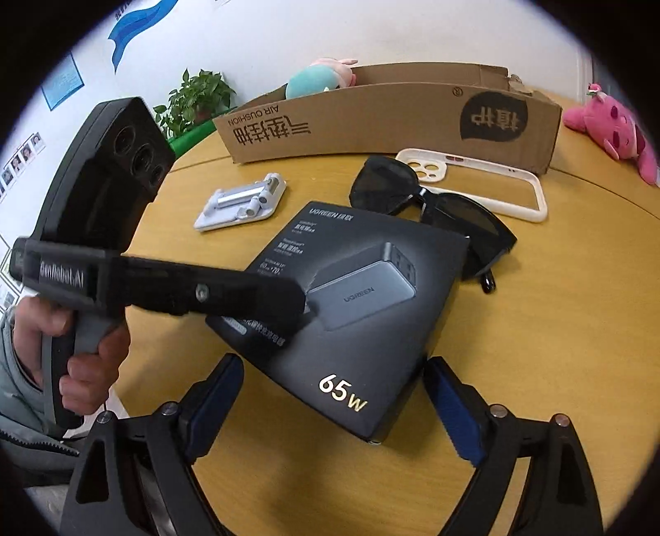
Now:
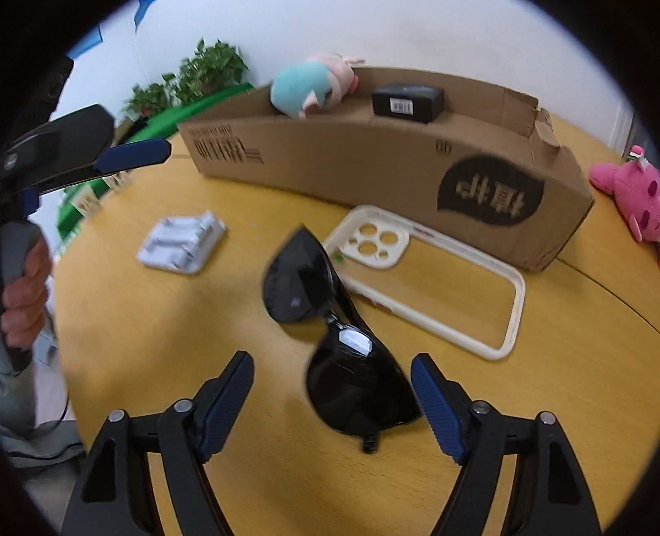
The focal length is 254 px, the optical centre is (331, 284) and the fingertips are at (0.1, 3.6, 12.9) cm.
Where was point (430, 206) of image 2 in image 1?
[456, 138]
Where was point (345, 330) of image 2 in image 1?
[441, 197]
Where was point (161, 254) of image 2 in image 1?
[225, 214]
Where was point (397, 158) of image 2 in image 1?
[426, 106]
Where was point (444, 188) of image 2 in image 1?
[463, 122]
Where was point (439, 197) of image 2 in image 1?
[461, 129]
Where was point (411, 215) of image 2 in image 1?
[442, 149]
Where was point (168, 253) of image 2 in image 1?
[233, 210]
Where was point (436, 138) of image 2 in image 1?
[450, 86]
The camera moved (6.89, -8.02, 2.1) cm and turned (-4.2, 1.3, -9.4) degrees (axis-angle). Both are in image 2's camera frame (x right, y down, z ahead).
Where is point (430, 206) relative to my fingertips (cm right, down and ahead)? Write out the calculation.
Same point in image 1: (456, 138)
Lens distortion: too large to triangulate
Depth ≈ 16.7 cm
Right of the camera ≈ 7.1 cm
Down from the camera ≈ -5.6 cm
Offset = (right, down, depth) − fingertips = (7.1, -5.6, 16.7) − (0.1, 3.6, 12.9) = (7.0, -9.2, 3.8) cm
Between the fingers? no
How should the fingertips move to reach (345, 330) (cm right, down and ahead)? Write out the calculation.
Same point in image 1: (441, 197)
Lens distortion: too large to triangulate
Depth ≈ 12.0 cm
Right of the camera = (x − centre x) × depth ÷ focal length = (345 − 331) × 12.0 ÷ 254 = 0.7 cm
Down from the camera = (y − centre y) × depth ÷ focal length = (330 − 284) × 12.0 ÷ 254 = 2.2 cm
Offset = (right, down, depth) − fingertips = (0.7, 2.2, 12.0) − (0.1, 3.6, 12.9) = (0.6, -1.4, -0.9) cm
Between the fingers? maybe
